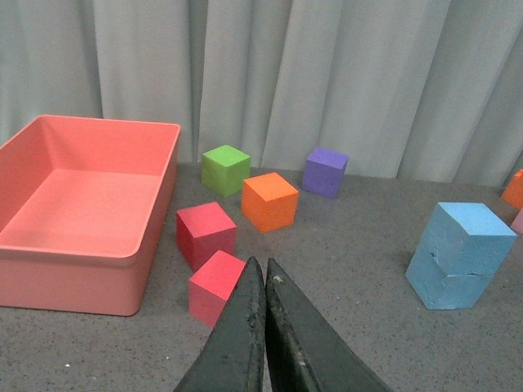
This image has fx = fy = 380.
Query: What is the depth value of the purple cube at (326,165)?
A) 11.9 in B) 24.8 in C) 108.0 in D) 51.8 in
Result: B) 24.8 in
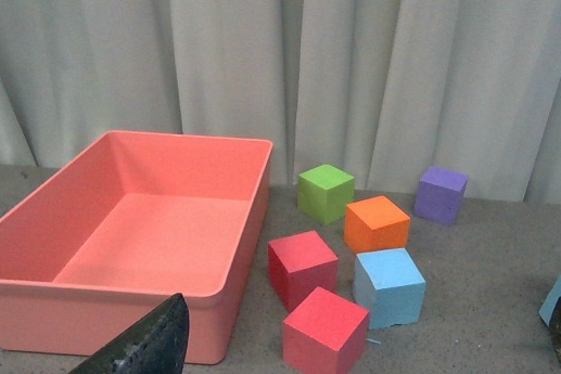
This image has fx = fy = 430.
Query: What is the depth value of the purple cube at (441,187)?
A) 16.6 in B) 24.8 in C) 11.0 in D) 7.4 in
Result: B) 24.8 in
